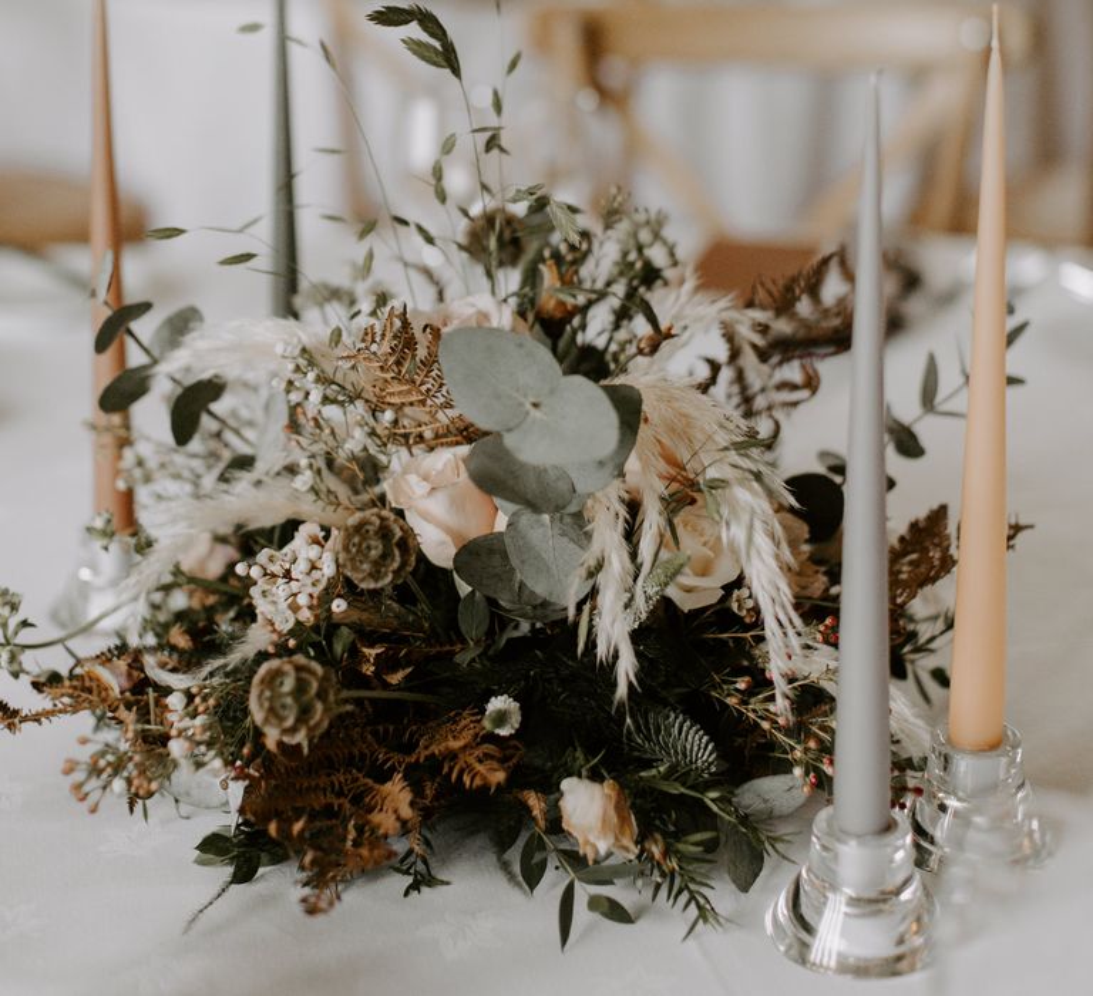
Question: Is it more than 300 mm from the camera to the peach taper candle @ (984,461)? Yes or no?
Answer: yes

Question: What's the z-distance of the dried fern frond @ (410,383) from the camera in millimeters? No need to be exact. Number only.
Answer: 691

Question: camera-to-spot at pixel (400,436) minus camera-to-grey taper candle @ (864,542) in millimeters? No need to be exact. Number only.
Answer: 132

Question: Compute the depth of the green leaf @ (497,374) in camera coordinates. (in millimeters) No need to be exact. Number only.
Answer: 642

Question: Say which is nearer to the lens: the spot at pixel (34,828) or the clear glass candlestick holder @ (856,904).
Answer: clear glass candlestick holder @ (856,904)

